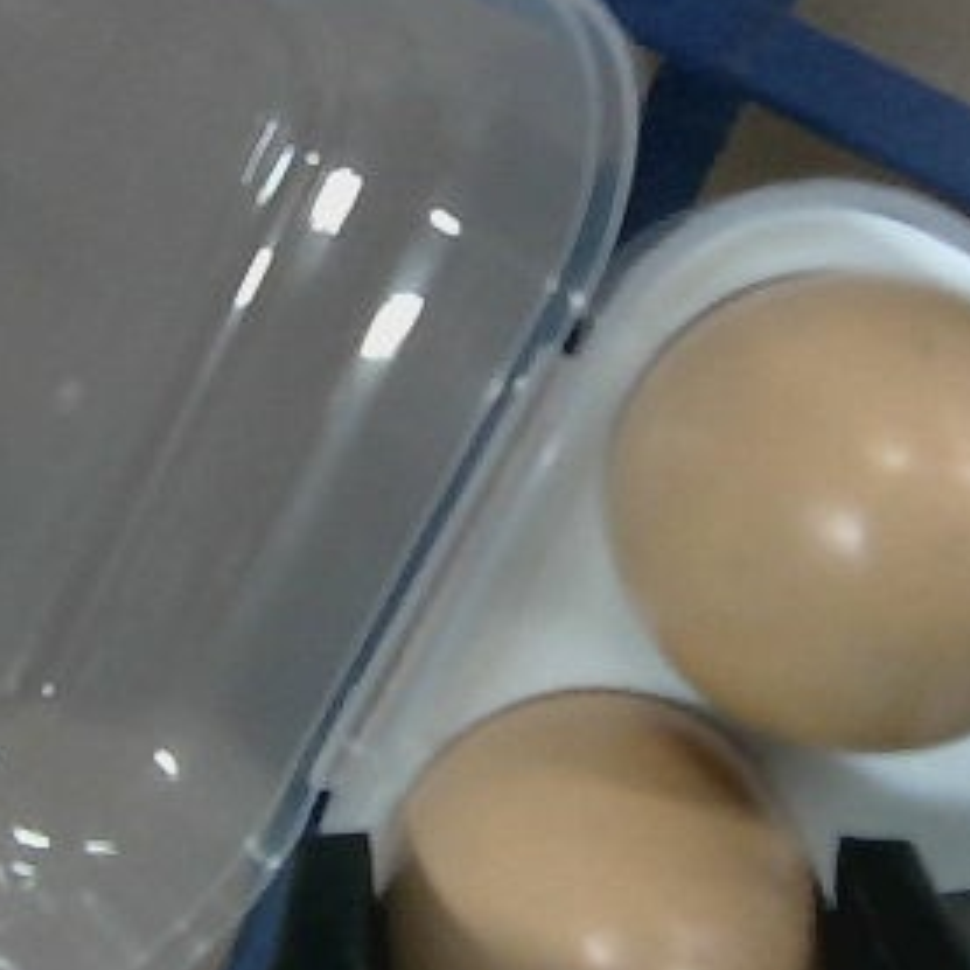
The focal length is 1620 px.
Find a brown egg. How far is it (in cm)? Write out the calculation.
Pixel: (600, 898)
Opposite edges: (390, 961), (814, 961)
Size in pixels = 814 - 390 = 424 px
Real size ~ 3.6 cm
Distance from the camera = focal length * real size / size in pixels = 1620 * 3.6 / 424 = 13.8 cm
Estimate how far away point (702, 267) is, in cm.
14.4
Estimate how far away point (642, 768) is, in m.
0.141
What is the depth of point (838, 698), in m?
0.128
